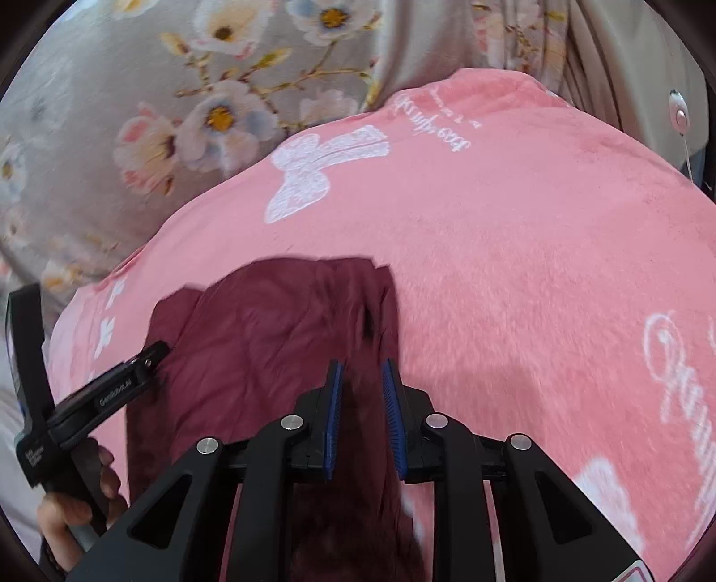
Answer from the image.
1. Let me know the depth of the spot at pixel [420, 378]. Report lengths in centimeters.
16.4 cm
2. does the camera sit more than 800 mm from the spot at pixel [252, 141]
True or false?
False
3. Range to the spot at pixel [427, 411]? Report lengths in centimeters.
8.5 cm
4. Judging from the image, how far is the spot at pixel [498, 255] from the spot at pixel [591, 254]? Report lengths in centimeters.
8.4 cm
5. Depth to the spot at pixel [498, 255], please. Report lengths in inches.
7.8 in
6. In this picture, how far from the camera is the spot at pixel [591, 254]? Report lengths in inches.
6.3 in
